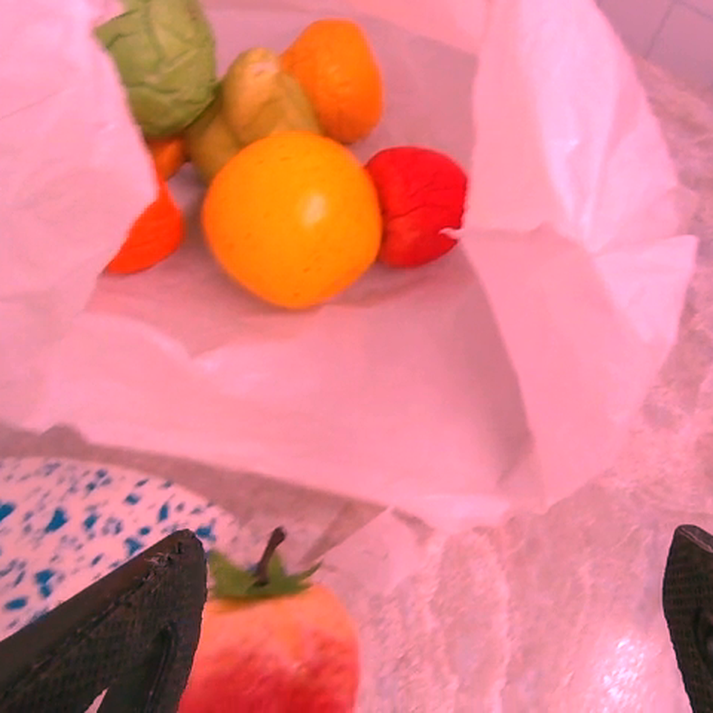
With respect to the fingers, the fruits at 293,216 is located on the left.
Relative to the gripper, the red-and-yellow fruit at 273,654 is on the left.
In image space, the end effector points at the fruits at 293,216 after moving up.
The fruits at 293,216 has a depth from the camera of twenty-four centimetres.
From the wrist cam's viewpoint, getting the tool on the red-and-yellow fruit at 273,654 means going down.
